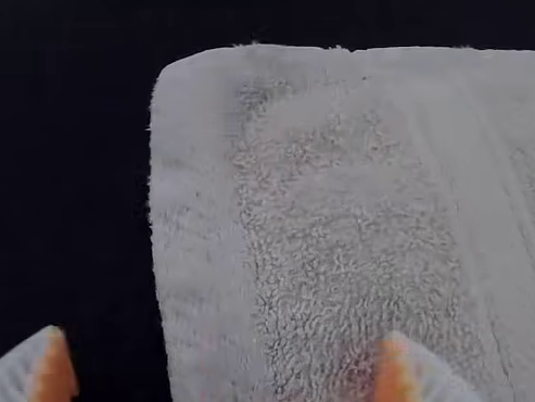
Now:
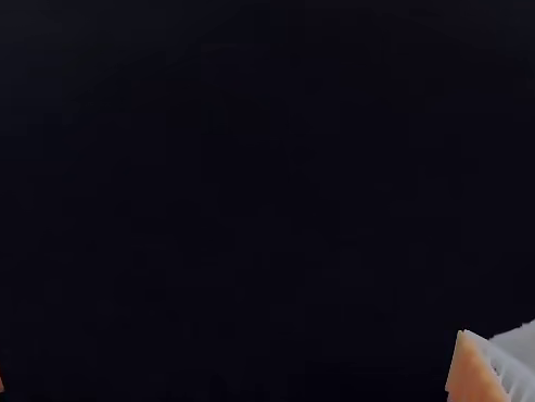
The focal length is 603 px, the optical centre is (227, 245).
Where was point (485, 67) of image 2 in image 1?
out of view
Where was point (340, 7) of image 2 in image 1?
out of view
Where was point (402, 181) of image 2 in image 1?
out of view
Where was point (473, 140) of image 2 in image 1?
out of view
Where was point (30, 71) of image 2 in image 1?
out of view
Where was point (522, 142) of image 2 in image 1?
out of view
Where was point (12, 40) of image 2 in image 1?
out of view
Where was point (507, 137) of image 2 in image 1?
out of view
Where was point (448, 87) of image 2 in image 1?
out of view
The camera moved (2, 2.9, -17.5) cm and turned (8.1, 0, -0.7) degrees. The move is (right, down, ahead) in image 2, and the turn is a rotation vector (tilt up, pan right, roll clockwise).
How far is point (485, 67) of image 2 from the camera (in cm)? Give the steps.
In image 1: out of view, so can't triangulate
Depth by eye ≈ 42.0 cm
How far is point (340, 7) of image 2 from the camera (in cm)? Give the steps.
In image 1: out of view, so can't triangulate
Depth by eye ≈ 46.8 cm
